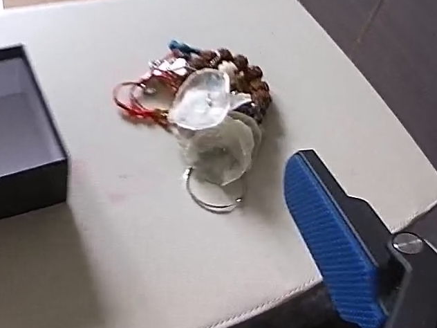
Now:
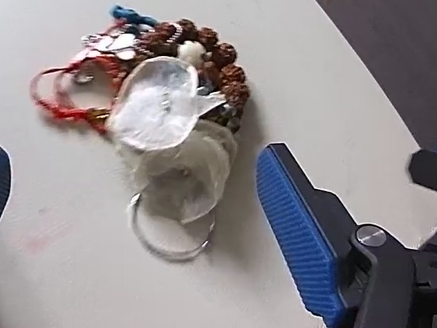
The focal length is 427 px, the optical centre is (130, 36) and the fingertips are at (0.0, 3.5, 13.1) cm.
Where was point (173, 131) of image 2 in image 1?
[214, 118]
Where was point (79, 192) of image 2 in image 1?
[148, 164]
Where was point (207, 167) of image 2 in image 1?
[238, 143]
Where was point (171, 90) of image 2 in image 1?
[212, 91]
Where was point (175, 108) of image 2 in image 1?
[215, 103]
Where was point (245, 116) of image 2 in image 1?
[268, 114]
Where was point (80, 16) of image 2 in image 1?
[145, 47]
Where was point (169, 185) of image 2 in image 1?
[212, 160]
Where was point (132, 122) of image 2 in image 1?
[185, 114]
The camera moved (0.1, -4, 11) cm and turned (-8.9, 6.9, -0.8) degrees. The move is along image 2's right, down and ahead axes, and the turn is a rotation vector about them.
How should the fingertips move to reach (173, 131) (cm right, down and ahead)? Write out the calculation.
Match in image 1: (214, 118)
Lens distortion: small
Corrected for the turn = (214, 118) rotated by (8.9, -6.9, 0.8) degrees = (160, 51)
Shift in y = 51 - 131 = -80 px
Pixels from centre = 51 - 36 = 15 px
Depth = (focal length * move down - pixels from centre * move ahead) / shift = (427 * (-4) - 15 * 11) / (-80) = (-1708 - 165) / (-80) = -1873 / (-80) = 23.4 cm
Right of the camera ≈ 2.4 cm
Down from the camera ≈ 5.4 cm
From the fingertips = (right, down, depth) - fingertips = (2.4, 5.4, 23.4) - (0.0, 3.5, 13.1) = (2.4, 1.9, 10.3) cm
If I closed now, would that point be between the fingertips? no
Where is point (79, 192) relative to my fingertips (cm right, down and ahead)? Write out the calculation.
Match in image 1: (148, 164)
Lens distortion: small
Corrected for the turn = (148, 164) rotated by (8.9, -6.9, 0.8) degrees = (95, 94)
Shift in y = 94 - 192 = -98 px
Pixels from centre = 94 - 36 = 58 px
Depth = (focal length * move down - pixels from centre * move ahead) / shift = (427 * (-4) - 58 * 11) / (-98) = (-1708 - 638) / (-98) = -2346 / (-98) = 23.9 cm
Right of the camera ≈ -3.0 cm
Down from the camera ≈ 9.2 cm
From the fingertips = (right, down, depth) - fingertips = (-3.0, 9.2, 23.9) - (0.0, 3.5, 13.1) = (-3.0, 5.7, 10.8) cm
If I closed now, would that point be between the fingertips? no
